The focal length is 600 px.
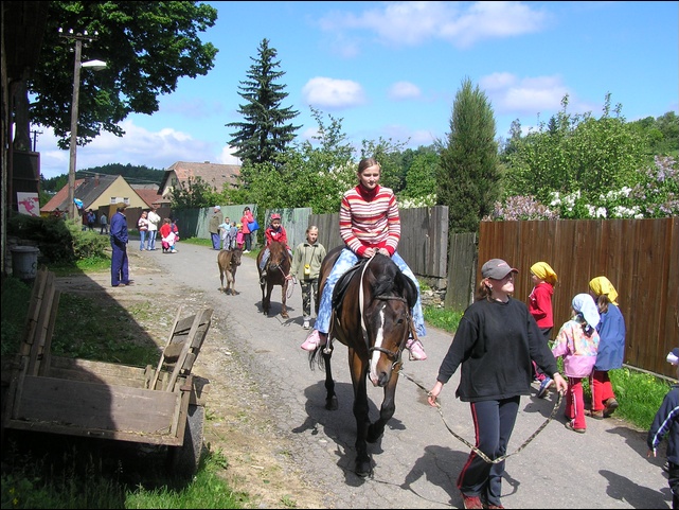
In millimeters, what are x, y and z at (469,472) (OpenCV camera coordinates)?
(1004, 1672, 4648)

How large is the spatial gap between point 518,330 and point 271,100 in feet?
153

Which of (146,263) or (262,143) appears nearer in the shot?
(146,263)

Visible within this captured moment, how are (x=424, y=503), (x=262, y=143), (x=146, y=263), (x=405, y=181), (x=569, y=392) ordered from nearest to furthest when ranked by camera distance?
1. (x=424, y=503)
2. (x=569, y=392)
3. (x=146, y=263)
4. (x=262, y=143)
5. (x=405, y=181)

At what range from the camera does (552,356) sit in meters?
4.82

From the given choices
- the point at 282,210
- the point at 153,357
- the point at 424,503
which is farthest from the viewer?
the point at 282,210

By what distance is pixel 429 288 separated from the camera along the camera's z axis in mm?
14748

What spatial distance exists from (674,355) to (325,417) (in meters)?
3.89

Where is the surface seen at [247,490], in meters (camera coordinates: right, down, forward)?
(-0.79, 2.01, 5.15)

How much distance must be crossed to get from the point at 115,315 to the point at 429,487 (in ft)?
26.8

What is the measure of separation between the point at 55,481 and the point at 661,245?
26.8 ft

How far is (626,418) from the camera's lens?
752cm

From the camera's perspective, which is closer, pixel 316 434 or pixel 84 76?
pixel 316 434

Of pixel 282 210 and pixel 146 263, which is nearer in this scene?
pixel 146 263

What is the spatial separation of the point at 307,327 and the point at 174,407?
277 inches

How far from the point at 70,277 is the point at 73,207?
27.0ft

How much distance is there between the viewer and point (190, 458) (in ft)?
16.9

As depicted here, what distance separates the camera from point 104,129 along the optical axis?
3332cm

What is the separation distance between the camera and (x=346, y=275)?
21.1 feet

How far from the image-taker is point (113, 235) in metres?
15.4

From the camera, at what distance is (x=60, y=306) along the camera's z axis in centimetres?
1147

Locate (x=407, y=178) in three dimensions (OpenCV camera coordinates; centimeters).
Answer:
(653, -735, 5815)

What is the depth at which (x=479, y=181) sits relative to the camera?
20105 mm
